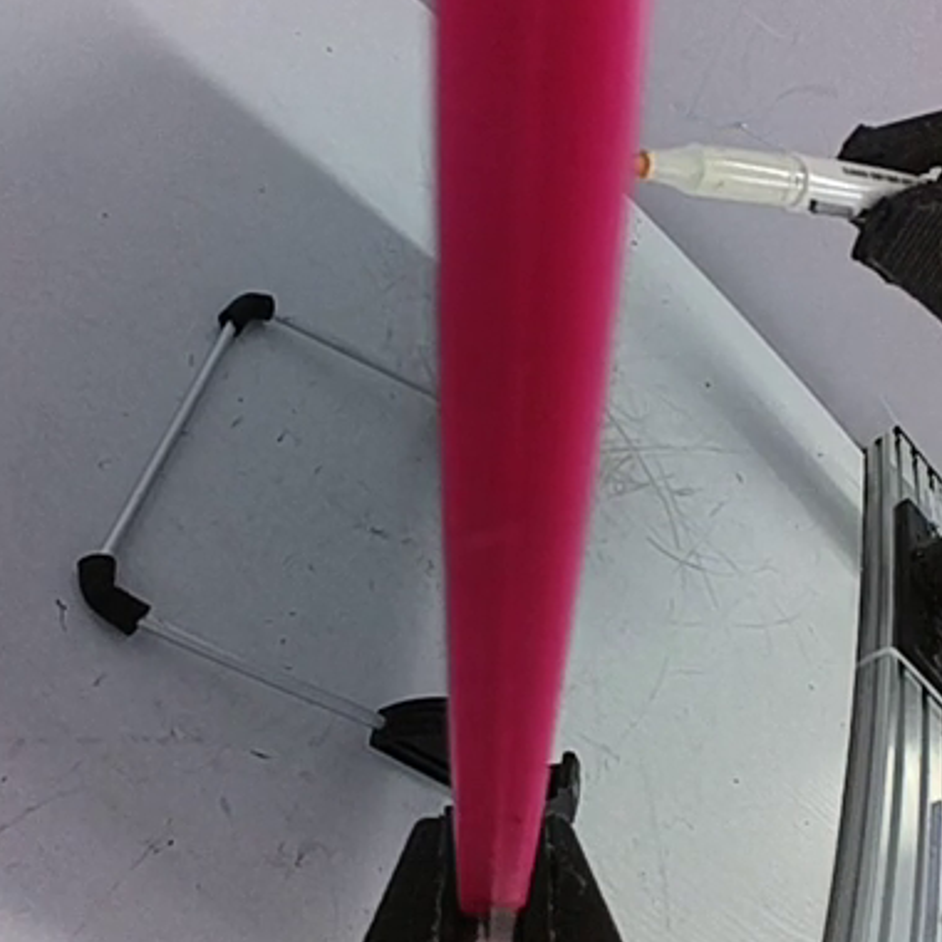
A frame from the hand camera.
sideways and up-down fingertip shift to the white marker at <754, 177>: right: 4.3 centimetres; up: 6.6 centimetres
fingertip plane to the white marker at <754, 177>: 7.7 centimetres
